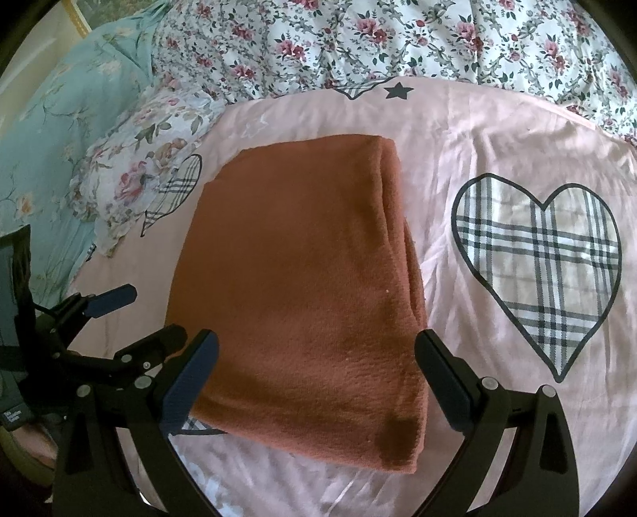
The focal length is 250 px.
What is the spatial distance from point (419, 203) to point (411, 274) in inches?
3.75

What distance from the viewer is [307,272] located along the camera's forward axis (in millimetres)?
177

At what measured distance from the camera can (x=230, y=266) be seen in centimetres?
20.6

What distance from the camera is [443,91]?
0.799 feet

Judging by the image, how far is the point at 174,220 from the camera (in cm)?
36.1

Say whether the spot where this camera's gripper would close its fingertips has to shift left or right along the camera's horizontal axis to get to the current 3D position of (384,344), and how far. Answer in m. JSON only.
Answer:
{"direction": "right", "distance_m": 0.040}

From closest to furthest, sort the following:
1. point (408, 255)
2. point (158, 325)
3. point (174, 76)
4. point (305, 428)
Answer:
1. point (305, 428)
2. point (408, 255)
3. point (158, 325)
4. point (174, 76)

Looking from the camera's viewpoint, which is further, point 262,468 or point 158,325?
point 158,325

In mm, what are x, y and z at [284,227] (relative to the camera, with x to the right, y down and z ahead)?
(-27, -29, 205)

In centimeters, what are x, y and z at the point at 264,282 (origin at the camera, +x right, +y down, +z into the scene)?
(-4.0, 1.7, 18.6)

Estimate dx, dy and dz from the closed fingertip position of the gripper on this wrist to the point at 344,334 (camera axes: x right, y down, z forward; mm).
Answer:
(16, 10, 21)

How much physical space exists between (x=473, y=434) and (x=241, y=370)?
15.9 cm

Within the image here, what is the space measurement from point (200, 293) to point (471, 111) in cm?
38.1

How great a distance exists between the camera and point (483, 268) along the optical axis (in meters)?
0.18

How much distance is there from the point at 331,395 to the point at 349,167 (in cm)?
18.7

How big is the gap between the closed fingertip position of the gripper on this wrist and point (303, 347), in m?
0.04

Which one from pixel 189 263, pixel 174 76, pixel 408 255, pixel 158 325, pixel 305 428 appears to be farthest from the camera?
pixel 174 76

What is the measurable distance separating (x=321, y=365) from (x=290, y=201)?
14.5 centimetres

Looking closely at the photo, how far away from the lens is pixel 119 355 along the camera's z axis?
101 mm

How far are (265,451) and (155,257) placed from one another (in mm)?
326

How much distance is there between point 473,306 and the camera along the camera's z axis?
0.16 meters

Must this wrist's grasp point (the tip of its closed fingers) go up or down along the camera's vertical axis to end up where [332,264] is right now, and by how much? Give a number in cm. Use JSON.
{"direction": "up", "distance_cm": 3.5}

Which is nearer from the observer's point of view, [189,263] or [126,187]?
[189,263]

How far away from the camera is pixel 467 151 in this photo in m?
0.22

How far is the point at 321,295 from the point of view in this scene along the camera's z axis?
0.545ft

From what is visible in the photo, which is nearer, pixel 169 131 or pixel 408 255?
pixel 408 255

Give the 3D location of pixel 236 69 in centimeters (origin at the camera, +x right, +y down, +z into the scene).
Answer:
(-16.3, -39.2, 36.4)
